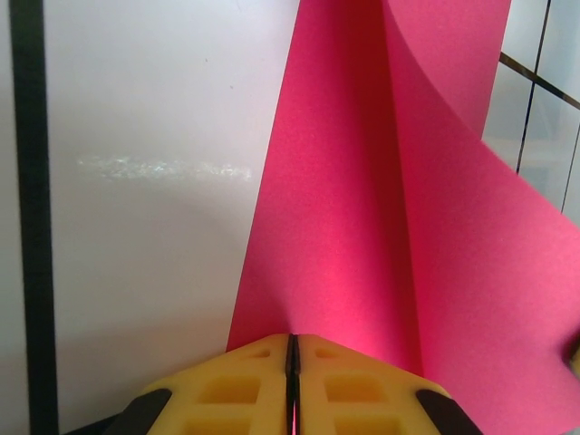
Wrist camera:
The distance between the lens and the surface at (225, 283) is 7.9 cm.
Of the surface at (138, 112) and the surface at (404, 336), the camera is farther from the surface at (404, 336).
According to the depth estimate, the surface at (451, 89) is 12.7 cm from the camera.
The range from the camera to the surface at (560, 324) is 7.8 cm.
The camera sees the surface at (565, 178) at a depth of 23.7 cm.
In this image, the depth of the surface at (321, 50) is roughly 8.3 cm.
